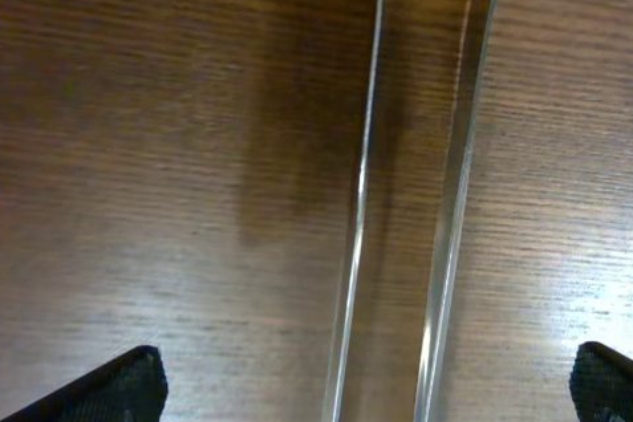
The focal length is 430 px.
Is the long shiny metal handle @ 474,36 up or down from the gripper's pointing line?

It's up in the gripper's frame.

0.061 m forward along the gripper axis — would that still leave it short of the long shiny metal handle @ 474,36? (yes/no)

no

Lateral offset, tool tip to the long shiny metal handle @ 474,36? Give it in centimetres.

My estimate is 2.4 cm to the right.

